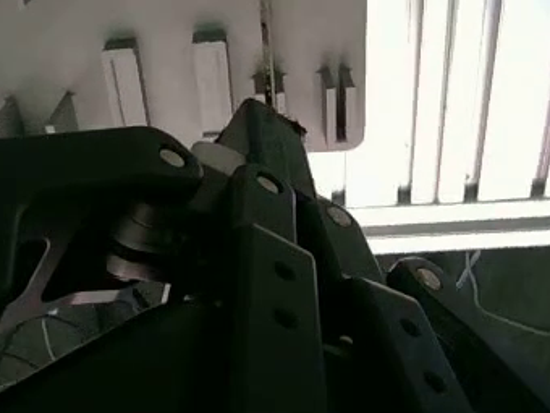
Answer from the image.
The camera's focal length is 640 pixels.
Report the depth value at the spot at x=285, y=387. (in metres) Roughly 0.074 m.
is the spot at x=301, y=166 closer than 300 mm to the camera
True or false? True
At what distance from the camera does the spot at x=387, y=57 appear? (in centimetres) About 34.8 cm from the camera.
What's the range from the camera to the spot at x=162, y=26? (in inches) 12.8 in.
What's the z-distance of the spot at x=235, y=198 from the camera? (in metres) About 0.112 m from the camera.
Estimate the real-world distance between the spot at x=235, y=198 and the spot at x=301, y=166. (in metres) About 0.035 m, straight-line.
